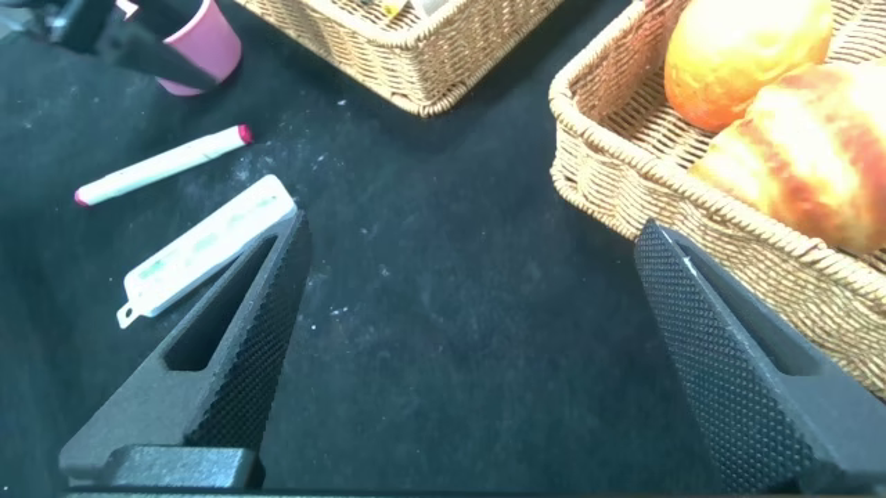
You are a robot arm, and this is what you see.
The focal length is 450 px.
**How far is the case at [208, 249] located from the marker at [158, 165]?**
Approx. 10.9 centimetres

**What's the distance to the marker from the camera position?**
Approx. 35.7 centimetres

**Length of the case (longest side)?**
Approx. 14.7 centimetres

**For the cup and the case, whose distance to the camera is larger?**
The cup

